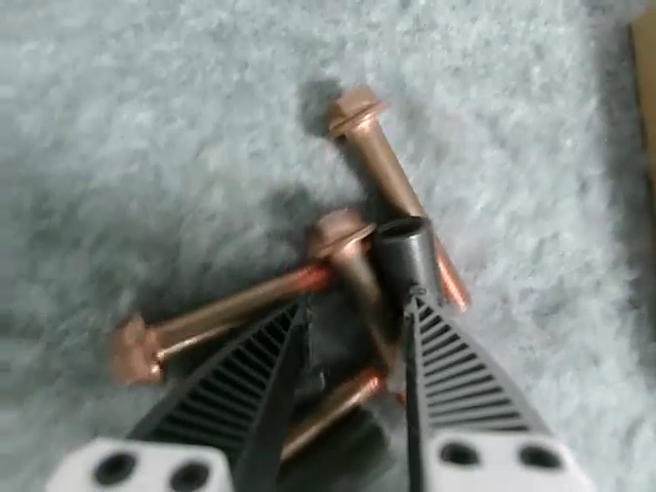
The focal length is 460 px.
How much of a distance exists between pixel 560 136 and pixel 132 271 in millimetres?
147

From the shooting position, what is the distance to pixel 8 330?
0.114m

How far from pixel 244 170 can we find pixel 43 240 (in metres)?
0.054

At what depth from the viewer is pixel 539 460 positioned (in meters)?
0.072

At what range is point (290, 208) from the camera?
0.136m

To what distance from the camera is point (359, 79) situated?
144 millimetres

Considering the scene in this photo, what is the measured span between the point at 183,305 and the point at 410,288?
0.061 m

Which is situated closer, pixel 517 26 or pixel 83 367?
pixel 83 367

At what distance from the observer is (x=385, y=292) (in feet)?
0.411

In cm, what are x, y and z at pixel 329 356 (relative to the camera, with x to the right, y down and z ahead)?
(0.0, 3.2, 13.5)

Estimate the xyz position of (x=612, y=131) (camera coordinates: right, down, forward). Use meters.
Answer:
(0.104, -0.042, 0.170)

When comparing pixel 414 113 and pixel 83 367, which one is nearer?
pixel 83 367

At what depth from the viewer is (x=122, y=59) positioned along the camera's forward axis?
12.6cm

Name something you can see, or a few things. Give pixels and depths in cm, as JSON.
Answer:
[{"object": "black sleeve", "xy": [406, 252], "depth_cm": 11.7}]

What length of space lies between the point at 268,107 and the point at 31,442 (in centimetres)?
10.7

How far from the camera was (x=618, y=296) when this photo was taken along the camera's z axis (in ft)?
0.541

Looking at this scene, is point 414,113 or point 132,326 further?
point 414,113

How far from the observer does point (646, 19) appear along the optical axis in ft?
0.545
